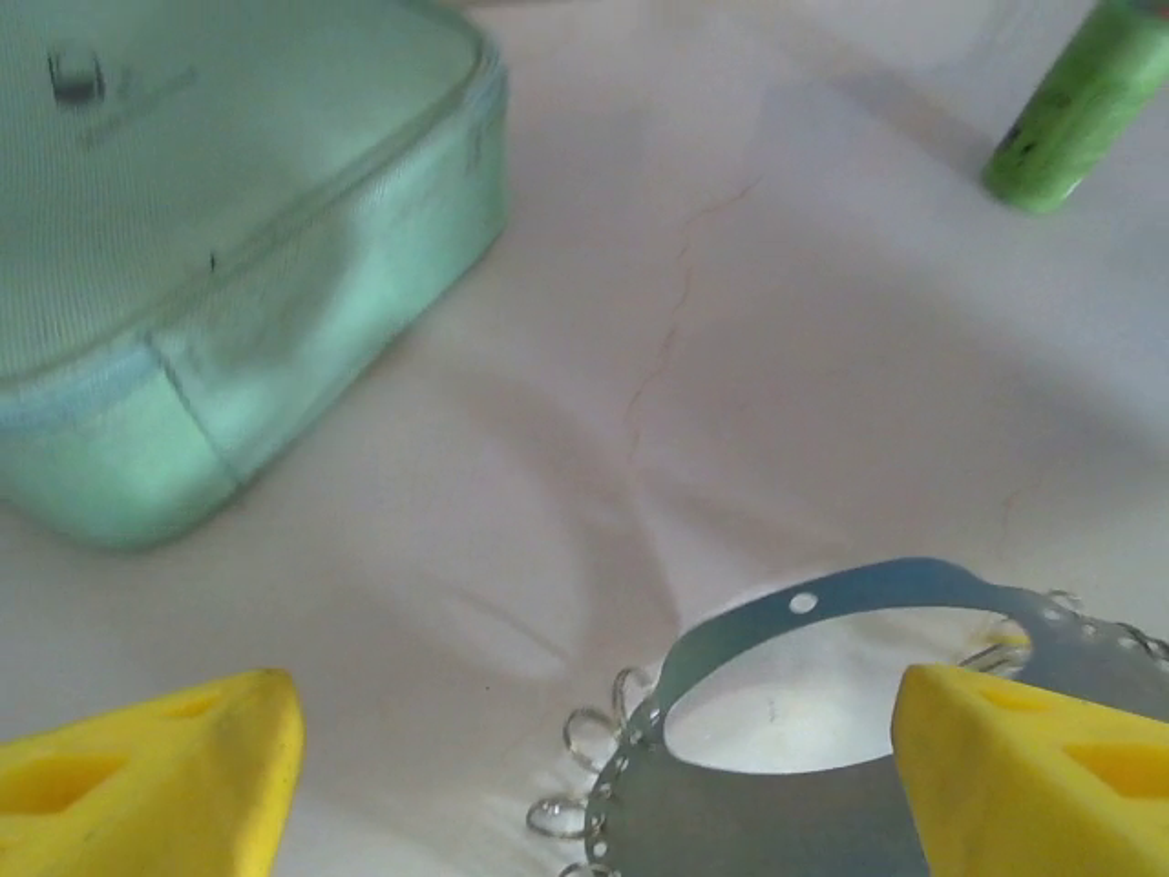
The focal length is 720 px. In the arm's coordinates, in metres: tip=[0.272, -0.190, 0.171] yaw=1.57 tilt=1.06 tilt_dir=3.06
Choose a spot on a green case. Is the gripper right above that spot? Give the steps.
Green case: at (252, 181)
Going straight down, the gripper lands at: (533, 836)
Gap right in the image ≈ -0.107 m
Gap up in the image ≈ 0.187 m
Image right, in the arm's axes = (cos(yaw), sin(yaw)) = (cos(1.57), sin(1.57)) = (0.001, 1.000)
Image up, in the arm's axes = (-sin(yaw), cos(yaw)) = (-1.000, 0.001)
Move = gap right × image right + gap up × image up = -0.107 × (0.001, 1.000) + 0.187 × (-1.000, 0.001) = (-0.187, -0.107) m
Goal = tip + move = (0.272, -0.190) + (-0.187, -0.107) = (0.085, -0.297) m
Distance to move = √((-0.187)² + (-0.107)²) = 0.215 m
Lined up (within 0.02 m)? 0.215 ≥ 0.02, so no
